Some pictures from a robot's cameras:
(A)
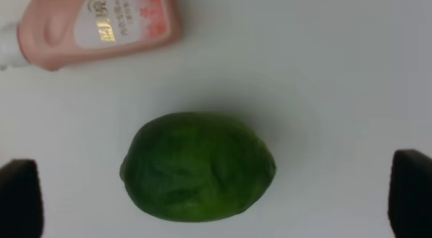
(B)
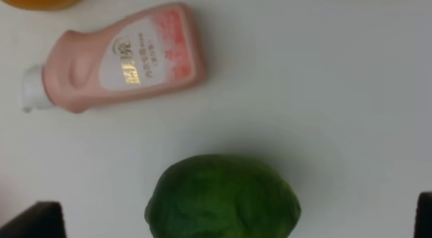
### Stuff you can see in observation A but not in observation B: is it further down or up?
down

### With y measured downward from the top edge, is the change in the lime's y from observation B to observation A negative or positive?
negative

